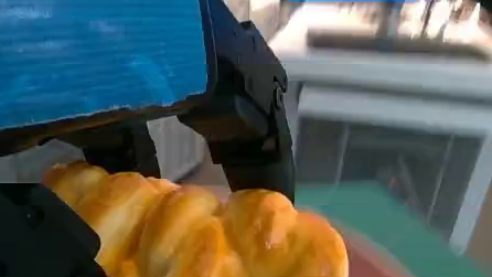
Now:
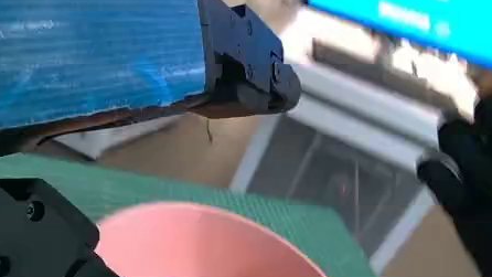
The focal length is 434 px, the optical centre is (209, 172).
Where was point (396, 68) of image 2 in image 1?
[403, 36]
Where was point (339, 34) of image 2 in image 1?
[334, 21]
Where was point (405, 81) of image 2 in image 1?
[415, 45]
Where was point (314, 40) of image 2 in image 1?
[310, 30]
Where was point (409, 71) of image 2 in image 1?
[419, 34]
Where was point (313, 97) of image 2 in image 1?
[323, 85]
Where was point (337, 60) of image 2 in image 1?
[336, 41]
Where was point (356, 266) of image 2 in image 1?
[416, 236]
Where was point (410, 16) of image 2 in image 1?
out of view
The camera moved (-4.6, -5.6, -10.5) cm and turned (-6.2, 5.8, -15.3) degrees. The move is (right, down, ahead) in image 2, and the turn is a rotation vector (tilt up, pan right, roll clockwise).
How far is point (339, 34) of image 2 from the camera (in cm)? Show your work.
Same point in image 1: (334, 21)
Lens distortion: small
Corrected for the turn = (334, 21) rotated by (6.2, -5.8, 15.3) degrees = (334, 6)
Parallax in y = 6 − 34 = -28 px
Pixels from centre = 6 − 172 = -166 px
Depth = (focal length × move down − pixels from centre × move ahead) / parallax = (434 × (-5.6) − (-166) × (-10.5)) / (-28) = (-2430.4 − 1743) / (-28) = -4173.4 / (-28) = 149.0 cm
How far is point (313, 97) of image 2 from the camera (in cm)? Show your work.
Same point in image 1: (323, 85)
Lens distortion: small
Corrected for the turn = (323, 85) rotated by (6.2, -5.8, 15.3) degrees = (305, 66)
Parallax in y = 66 − 97 = -31 px
Pixels from centre = 66 − 172 = -106 px
Depth = (focal length × move down − pixels from centre × move ahead) / parallax = (434 × (-5.6) − (-106) × (-10.5)) / (-31) = (-2430.4 − 1113) / (-31) = -3543.4 / (-31) = 114.3 cm
